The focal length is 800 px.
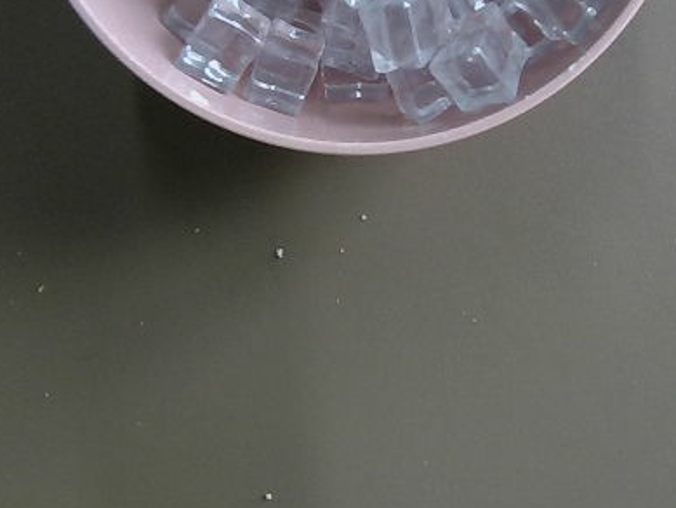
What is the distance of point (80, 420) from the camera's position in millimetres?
346

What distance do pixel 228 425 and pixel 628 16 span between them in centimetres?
22.2

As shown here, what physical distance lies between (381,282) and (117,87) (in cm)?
13.4

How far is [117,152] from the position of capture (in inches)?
13.22

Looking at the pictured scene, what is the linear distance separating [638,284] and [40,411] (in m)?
0.249

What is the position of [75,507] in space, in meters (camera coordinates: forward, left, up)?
(0.349, 0.106, -0.102)

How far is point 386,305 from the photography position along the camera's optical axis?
33.0 centimetres

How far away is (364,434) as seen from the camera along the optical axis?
335 millimetres

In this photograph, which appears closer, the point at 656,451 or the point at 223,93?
the point at 223,93

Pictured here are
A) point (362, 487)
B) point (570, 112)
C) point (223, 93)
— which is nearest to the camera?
point (223, 93)

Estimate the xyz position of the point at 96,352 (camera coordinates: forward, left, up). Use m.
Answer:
(0.343, 0.097, -0.039)

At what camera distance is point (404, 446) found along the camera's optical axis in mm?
333

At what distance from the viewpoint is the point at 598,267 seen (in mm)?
320

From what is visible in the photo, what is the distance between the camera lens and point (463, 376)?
12.94 inches

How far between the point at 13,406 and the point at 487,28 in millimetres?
246

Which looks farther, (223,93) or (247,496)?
(247,496)

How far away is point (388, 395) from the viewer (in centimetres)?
33.2

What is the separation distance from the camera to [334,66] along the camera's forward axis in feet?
0.895

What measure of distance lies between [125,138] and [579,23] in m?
0.189

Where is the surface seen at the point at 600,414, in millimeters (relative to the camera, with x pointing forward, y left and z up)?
(324, -107, -66)

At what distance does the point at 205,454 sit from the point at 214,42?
0.171 meters

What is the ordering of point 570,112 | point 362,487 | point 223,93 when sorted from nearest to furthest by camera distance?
1. point 223,93
2. point 570,112
3. point 362,487
